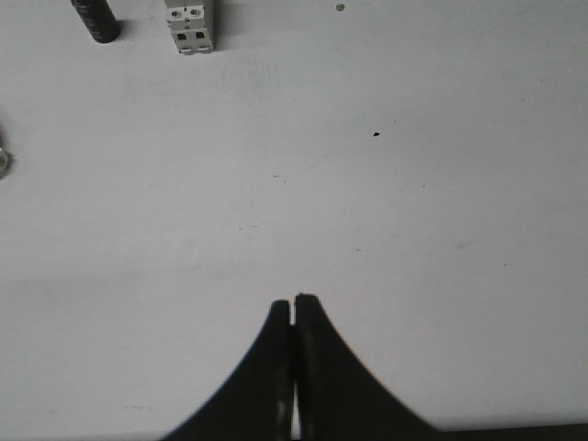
**Question:** By how much should the gripper move forward to bring its tips level with the cylinder at x=96, y=16? [centimetres]
**Answer:** about 37.8 cm

**Question:** In the gripper's frame, what is the left/right and up/down move toward the cylinder at x=96, y=16? [centimetres]
**Answer:** left 19.3 cm, up 9.1 cm

